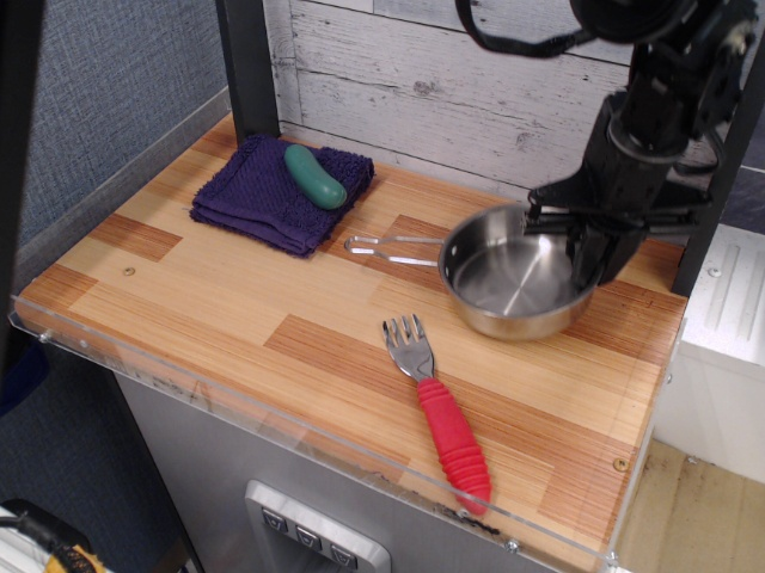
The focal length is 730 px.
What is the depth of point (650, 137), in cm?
35.9
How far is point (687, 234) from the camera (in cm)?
42.8
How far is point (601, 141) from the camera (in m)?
0.399
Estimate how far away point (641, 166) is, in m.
0.375
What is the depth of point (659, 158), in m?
0.360
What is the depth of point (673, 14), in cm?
25.5
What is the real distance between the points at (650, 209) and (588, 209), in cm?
3.4
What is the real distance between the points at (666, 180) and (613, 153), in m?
0.055
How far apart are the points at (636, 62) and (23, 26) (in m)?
0.302
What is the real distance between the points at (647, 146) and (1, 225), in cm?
30.9
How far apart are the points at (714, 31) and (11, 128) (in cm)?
27.5
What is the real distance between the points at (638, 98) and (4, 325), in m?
0.304
